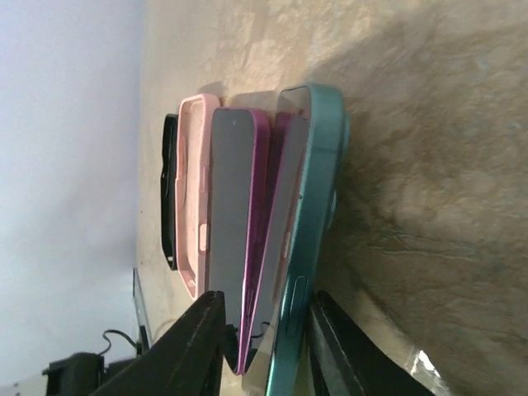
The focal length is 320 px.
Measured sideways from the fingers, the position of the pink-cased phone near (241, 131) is 1.3 cm to the left.
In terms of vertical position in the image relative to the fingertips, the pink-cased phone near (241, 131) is further up.
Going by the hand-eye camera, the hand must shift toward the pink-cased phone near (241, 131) up.
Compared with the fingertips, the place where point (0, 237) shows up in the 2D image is higher.
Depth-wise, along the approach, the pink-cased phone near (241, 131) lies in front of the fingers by 8.5 cm.
